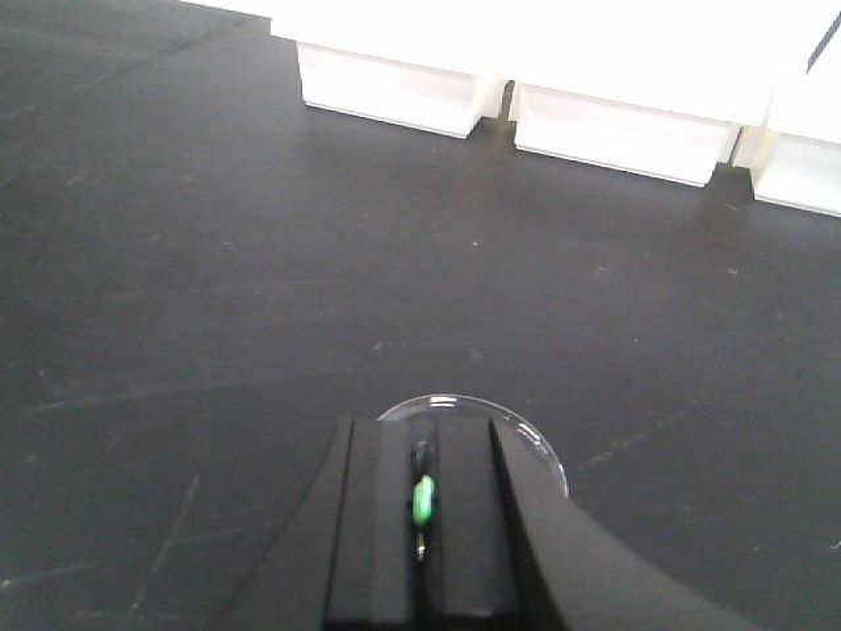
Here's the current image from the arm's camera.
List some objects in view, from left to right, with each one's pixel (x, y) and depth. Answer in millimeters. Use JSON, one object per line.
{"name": "white plastic bin", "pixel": [432, 66], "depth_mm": 415}
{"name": "clear round lid", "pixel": [435, 406], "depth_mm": 255}
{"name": "white plastic bin", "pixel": [794, 159], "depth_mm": 392}

